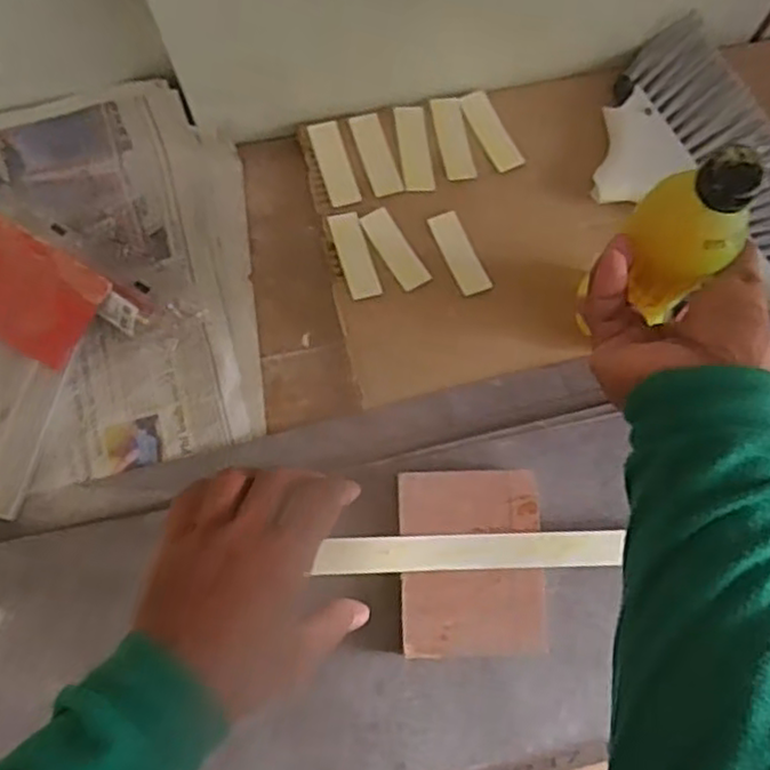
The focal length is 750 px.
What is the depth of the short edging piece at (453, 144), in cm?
58.4
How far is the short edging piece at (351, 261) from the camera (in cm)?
56.6
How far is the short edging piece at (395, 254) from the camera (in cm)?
56.6
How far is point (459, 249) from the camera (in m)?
0.56
